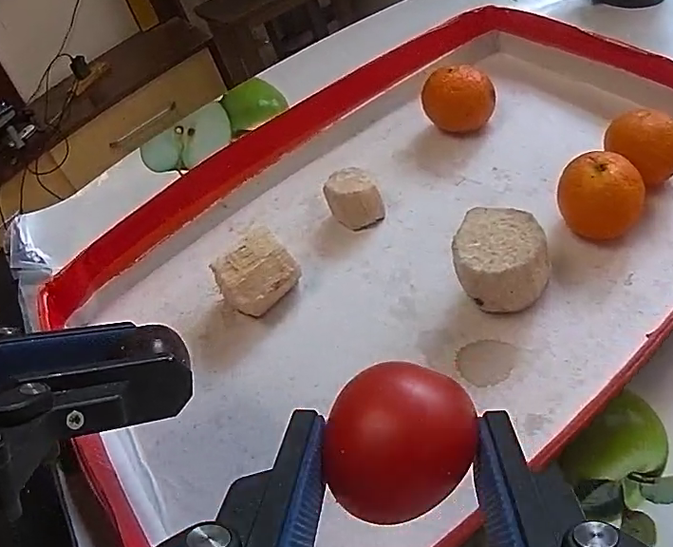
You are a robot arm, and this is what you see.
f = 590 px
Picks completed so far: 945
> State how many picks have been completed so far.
945 picks
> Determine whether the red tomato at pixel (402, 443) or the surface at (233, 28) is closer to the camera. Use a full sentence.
Between the red tomato at pixel (402, 443) and the surface at (233, 28), the one more in the foreground is the red tomato at pixel (402, 443).
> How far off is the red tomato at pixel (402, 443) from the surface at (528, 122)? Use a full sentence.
The surface at (528, 122) and the red tomato at pixel (402, 443) sit about 21.7 centimetres from each other.
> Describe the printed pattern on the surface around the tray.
The white surface is printed with green apples, including one that is cut open.
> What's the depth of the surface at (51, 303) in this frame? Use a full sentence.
Seen from the camera, the surface at (51, 303) lies at a depth of 25.3 centimetres.
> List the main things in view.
There is a red tomato, three oranges, three pale beige chunks, a red-edged white tray and black gripper parts.
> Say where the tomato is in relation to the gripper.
The tomato is between the two gripper fingers.
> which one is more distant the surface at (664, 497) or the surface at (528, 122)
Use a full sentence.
Between the surface at (664, 497) and the surface at (528, 122), the greater distance from the camera belongs to the surface at (528, 122).
